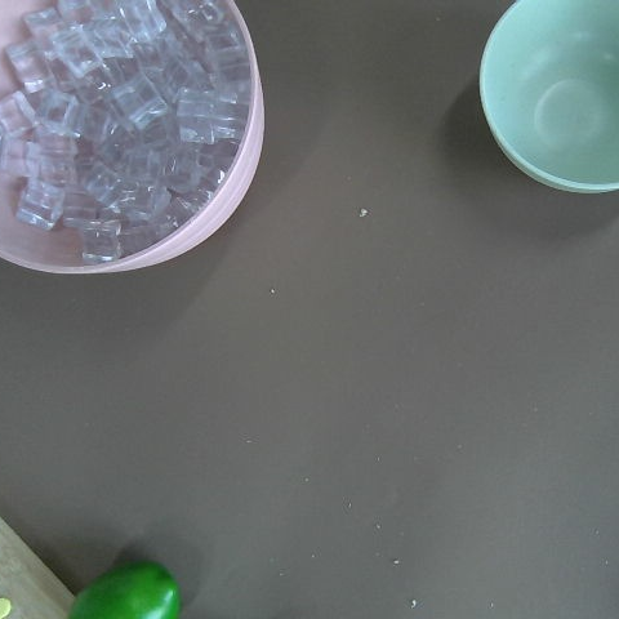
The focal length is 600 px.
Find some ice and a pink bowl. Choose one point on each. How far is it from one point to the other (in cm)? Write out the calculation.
Ice: at (41, 199), depth ≈ 38.2 cm
Pink bowl: at (53, 252), depth ≈ 36.4 cm
Gap across the image ≈ 4.0 cm
Depth gap = 38.2 − 36.4 = 1.8 cm
Total distance = √(gap across the image² + depth gap²) = √(4.0² + 1.8²) = 4.4 cm
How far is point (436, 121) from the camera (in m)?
0.41
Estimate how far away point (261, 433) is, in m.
0.40
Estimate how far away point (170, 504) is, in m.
0.40
